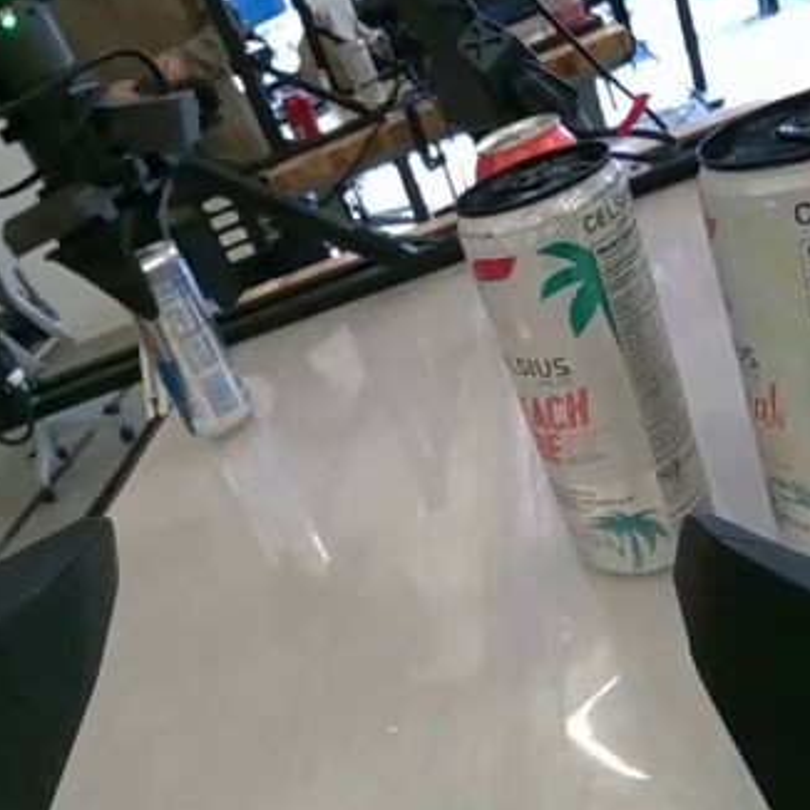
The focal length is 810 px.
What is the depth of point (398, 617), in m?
0.37
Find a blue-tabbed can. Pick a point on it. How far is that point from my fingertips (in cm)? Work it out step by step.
Where the fingertips would meet: pixel (415, 566), depth: about 10.9 cm
Blue-tabbed can: pixel (180, 339), depth: about 58.5 cm
Ahead = object depth - fingertip depth = 58.5 - 10.9 = 47.6 cm
Right of the fingertips: about -12.4 cm
Down from the fingertips: about -8.3 cm
Total distance = sqrt(ahead^2 + right^2 + down^2) = sqrt(47.6^2 + (-12.4)^2 + (-8.3)^2) = 49.9 cm
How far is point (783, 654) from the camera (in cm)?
8.4
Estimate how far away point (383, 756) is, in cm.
30.8
